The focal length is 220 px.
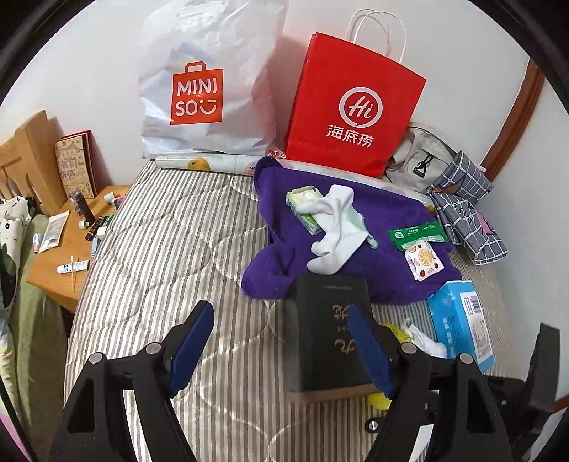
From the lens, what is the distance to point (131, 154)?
46.3cm

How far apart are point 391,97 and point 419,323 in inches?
15.30

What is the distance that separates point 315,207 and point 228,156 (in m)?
0.179

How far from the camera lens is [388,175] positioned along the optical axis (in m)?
0.485

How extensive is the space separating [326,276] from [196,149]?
0.978 ft

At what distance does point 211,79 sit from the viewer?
23.4cm

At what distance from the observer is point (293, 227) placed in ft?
1.031

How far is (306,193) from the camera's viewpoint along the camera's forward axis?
32.8 cm

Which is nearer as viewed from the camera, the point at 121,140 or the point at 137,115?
the point at 137,115

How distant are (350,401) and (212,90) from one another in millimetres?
441

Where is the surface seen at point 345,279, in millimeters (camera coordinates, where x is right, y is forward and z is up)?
(64, 211, -32)

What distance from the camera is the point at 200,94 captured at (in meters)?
0.250

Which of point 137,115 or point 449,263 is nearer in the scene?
point 449,263

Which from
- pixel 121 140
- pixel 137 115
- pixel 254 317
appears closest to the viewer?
pixel 254 317

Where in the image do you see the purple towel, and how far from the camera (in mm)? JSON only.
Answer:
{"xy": [373, 249], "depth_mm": 322}

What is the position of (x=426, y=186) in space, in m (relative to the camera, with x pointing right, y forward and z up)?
(0.353, 0.433, 0.148)

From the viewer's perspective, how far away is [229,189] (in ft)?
1.129

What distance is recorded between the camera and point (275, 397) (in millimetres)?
183
